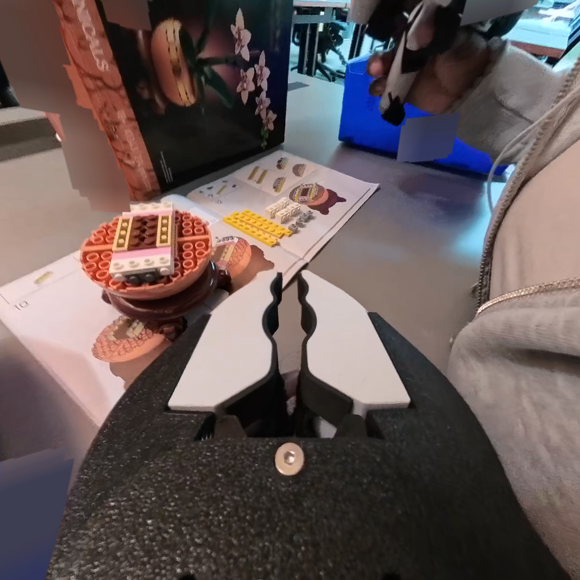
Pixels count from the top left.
1. what's the real distance the spot at (520,88) to the spot at (169,399)
Measure in centimetres.
38.2 cm
2. what's the real distance the spot at (447,42) to the spot at (185,11)
Measure in centimetres.
23.0 cm
3. what's the real distance the spot at (515,501) to the spot at (451,234)
Measure in centimetres.
31.0 cm
4. Quick one: depth of the spot at (169,399) in centimetres?
6.5 cm
5. Find the depth of the spot at (185,11). Measure in centimetres.
22.1 cm
6. Compare the depth of the spot at (536,372) and the spot at (520,88). Which is farther?
the spot at (520,88)
